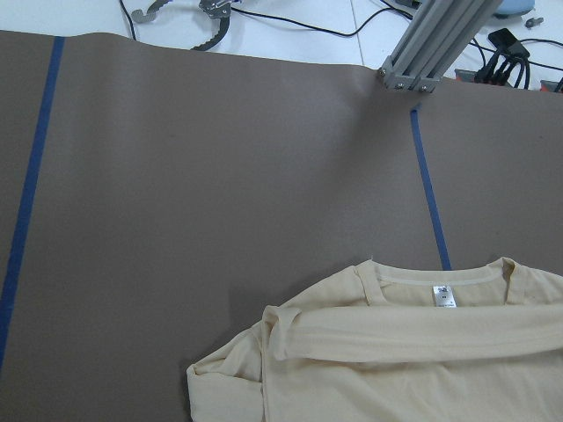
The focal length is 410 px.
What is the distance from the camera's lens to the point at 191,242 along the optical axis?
1.216 ft

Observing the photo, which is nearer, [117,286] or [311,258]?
[117,286]

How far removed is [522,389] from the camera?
0.377 metres

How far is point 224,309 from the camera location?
0.353 meters

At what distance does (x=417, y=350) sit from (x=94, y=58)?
0.432m

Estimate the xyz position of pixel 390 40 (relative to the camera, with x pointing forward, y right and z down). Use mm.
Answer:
(702, 186, -298)

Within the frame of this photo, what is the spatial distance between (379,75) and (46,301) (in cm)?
42.9

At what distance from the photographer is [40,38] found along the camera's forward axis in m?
0.422

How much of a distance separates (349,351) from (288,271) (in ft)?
0.289

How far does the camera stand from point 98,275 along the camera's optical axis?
341 mm

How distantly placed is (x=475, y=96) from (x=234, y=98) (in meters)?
0.318

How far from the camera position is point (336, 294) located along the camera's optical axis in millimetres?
378

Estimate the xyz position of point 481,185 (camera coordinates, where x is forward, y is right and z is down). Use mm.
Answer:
(474, 231, -32)

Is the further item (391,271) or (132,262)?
(391,271)

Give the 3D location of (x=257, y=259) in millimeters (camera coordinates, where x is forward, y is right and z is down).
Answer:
(377, -23, 43)

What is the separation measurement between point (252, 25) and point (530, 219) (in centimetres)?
47.9

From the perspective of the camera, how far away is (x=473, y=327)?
1.294 ft

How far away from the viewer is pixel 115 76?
1.391 ft

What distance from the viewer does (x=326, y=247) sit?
0.398 meters

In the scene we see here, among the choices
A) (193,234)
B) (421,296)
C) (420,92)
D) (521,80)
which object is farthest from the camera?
(521,80)

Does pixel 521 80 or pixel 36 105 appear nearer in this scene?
pixel 36 105

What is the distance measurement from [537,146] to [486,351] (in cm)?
28.8

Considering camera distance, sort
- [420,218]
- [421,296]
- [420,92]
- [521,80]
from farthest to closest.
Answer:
1. [521,80]
2. [420,92]
3. [420,218]
4. [421,296]
